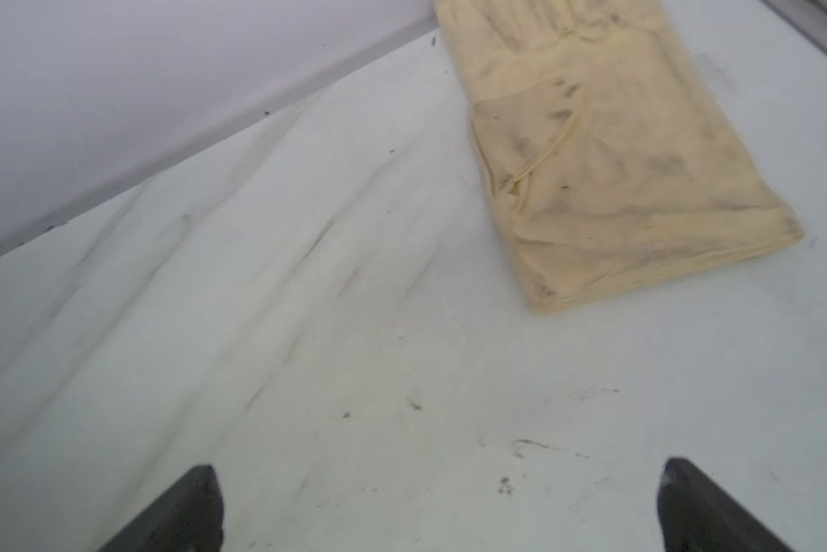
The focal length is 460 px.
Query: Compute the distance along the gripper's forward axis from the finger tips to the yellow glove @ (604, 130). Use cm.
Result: 19.9 centimetres
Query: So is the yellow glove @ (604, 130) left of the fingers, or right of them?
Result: right
